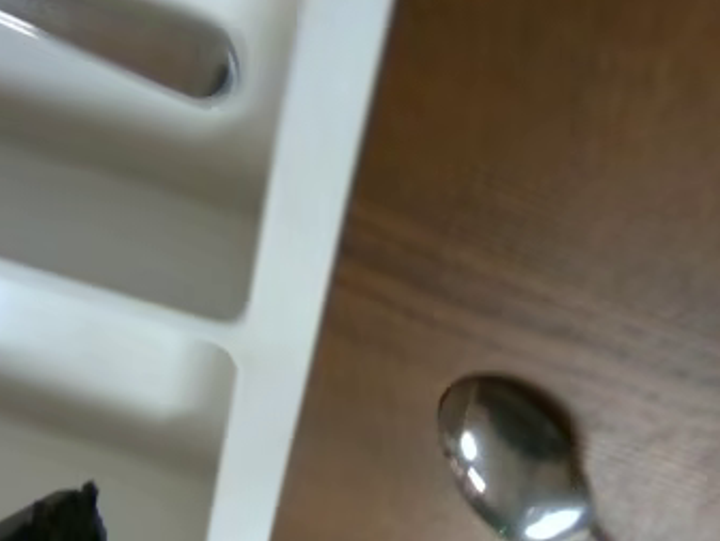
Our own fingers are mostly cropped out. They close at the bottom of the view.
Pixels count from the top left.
What planar move lines the claw up with the metal utensil at 142,37, no forward motion?
0.083 m to the left, then 0.050 m up.
Robot, how far forward along the gripper's axis is the spoon at 503,424 from your fingertips?
0.117 m.
What left-right shift would put the TCP in line with the spoon at 503,424?
0.024 m to the right.
Compute the depth of the metal utensil at 142,37 in camera coordinates.
0.198 m.
